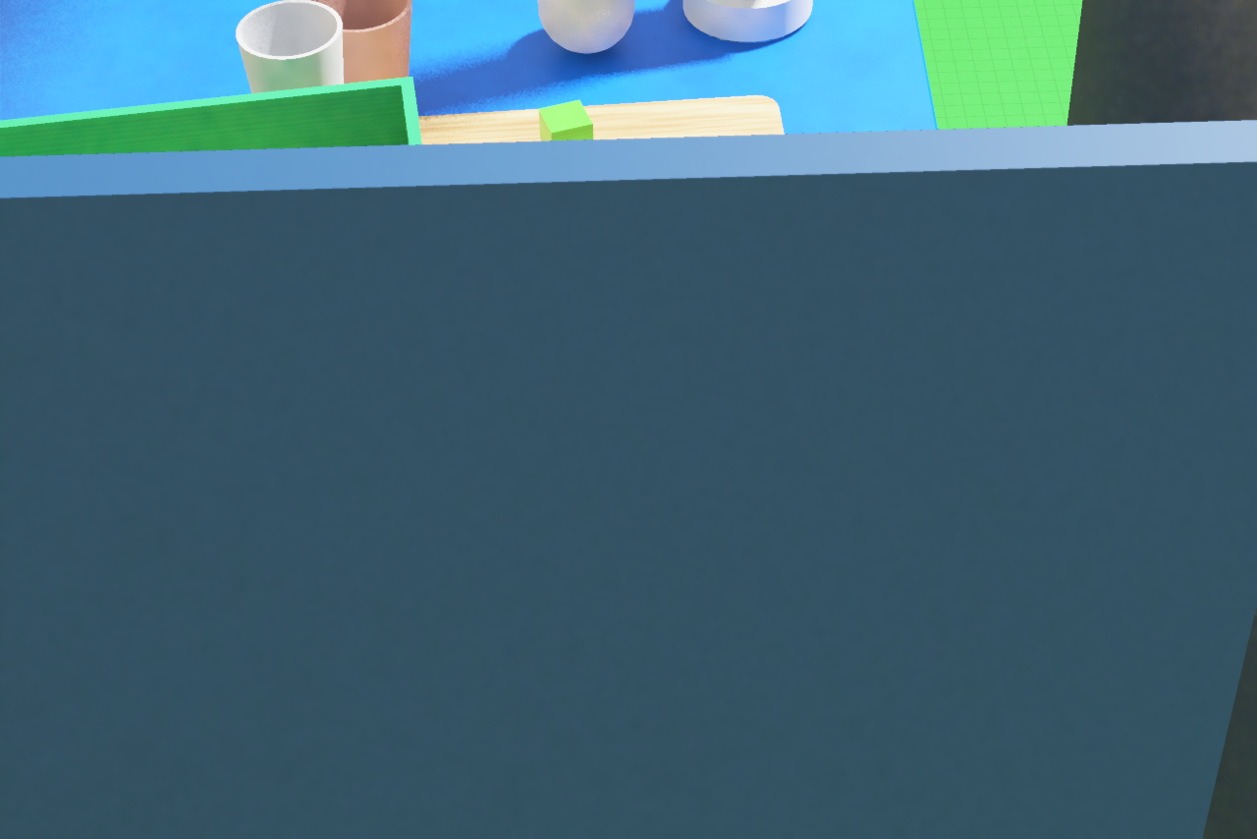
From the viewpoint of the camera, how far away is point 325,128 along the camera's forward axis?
140.0 centimetres

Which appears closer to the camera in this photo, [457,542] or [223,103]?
[457,542]

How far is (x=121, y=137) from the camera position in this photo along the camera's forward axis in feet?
4.536

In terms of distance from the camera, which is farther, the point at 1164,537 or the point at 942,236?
the point at 1164,537

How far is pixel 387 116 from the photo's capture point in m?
1.401

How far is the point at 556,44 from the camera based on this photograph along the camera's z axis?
1.626m

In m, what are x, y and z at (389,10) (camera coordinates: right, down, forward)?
(-0.159, -0.272, 1.557)

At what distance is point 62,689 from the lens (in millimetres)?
826

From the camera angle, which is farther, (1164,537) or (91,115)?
(91,115)

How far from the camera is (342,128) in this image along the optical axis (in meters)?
1.401

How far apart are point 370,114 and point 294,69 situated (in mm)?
67

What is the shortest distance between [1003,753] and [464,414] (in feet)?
0.840

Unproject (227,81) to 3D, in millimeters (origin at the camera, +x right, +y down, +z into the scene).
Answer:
(-275, -232, 1604)

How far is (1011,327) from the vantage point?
0.717 metres

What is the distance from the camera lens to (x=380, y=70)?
1528 millimetres

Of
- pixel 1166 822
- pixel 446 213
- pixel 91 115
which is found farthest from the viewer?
pixel 91 115

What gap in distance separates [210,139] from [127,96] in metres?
0.227

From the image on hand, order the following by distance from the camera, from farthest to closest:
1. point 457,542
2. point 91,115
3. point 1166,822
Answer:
1. point 91,115
2. point 1166,822
3. point 457,542

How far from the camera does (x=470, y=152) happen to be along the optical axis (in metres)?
0.687

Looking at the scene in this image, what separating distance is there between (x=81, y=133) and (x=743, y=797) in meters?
0.694

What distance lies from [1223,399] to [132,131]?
32.24 inches

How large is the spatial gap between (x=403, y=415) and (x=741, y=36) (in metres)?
0.926

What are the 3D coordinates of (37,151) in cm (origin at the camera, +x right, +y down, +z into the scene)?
(-34.9, -15.8, 138.1)
